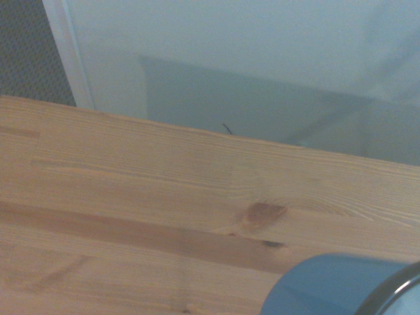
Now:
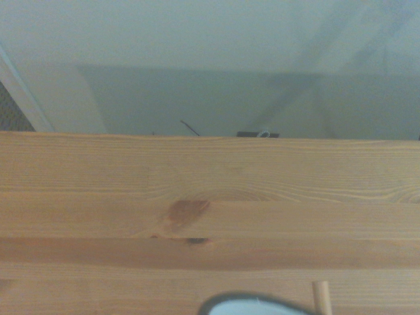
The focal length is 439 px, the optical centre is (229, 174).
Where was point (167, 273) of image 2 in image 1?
[243, 272]
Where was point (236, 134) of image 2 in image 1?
hidden
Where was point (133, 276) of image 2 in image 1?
[210, 270]
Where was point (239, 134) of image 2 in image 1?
hidden
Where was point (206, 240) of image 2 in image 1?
[281, 245]
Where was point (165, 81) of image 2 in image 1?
[219, 84]
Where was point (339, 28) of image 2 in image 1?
[404, 58]
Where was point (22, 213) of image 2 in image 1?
[109, 194]
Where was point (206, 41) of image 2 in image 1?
[272, 51]
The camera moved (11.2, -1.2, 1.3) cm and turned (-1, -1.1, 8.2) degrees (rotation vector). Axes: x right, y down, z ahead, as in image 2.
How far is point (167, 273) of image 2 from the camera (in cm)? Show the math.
Match in image 1: (243, 272)
Lens distortion: small
Corrected for the turn = (243, 272) rotated by (1, 1.1, -8.2) degrees = (265, 261)
Disparity in x = 265 - 167 = 98 px
Pixels from centre = 265 - 229 = 36 px
Depth = (focal length * move right - pixels from centre * move ahead) / disparity = (439 * 11.2 - 36 * 1.3) / 98 = (4916.8 - 46.8) / 98 = 4870 / 98 = 49.7 cm
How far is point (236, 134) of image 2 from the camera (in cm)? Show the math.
Match in image 1: hidden, so can't triangulate
Estimated depth: about 123.0 cm
